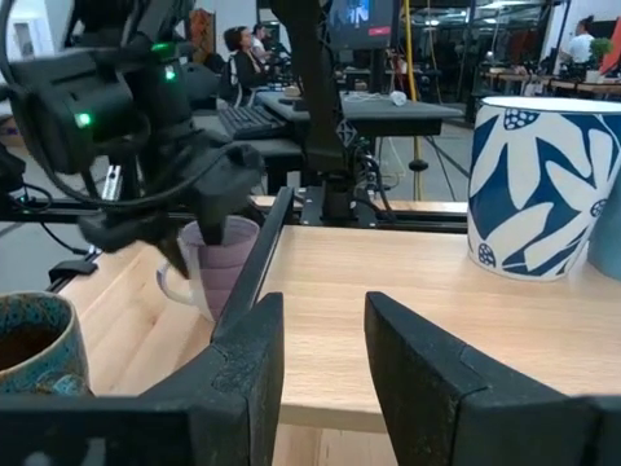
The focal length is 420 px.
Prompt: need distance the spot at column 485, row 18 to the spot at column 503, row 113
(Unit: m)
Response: About 5.40 meters.

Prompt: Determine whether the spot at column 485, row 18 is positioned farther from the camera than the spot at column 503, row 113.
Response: Yes.

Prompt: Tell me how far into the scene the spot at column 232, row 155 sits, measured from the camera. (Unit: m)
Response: About 0.35 meters.

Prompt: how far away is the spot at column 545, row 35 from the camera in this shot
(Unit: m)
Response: About 4.66 meters.

